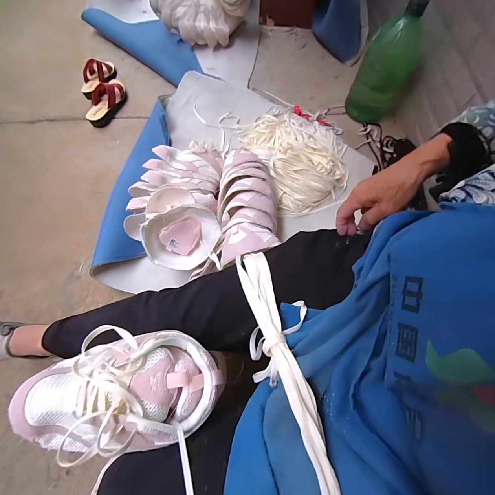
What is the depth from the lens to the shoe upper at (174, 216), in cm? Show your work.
Opposite edges: (181, 188), (181, 270)
Actual size across the view ≈ 18.8 cm
Apparent size = 270 - 188 = 82 px
Focal length ≈ 260 px
Distance = focal length × actual size / apparent size = 260 × 18.8 / 82 = 59.6 cm
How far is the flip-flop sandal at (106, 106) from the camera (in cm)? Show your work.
Opposite edges: (120, 82), (89, 122)
Actual size across the view ≈ 19.1 cm
Apparent size = √((120 - 89)² + (122 - 82)²) = 51 px
Distance = focal length × actual size / apparent size = 260 × 19.1 / 51 = 97.4 cm
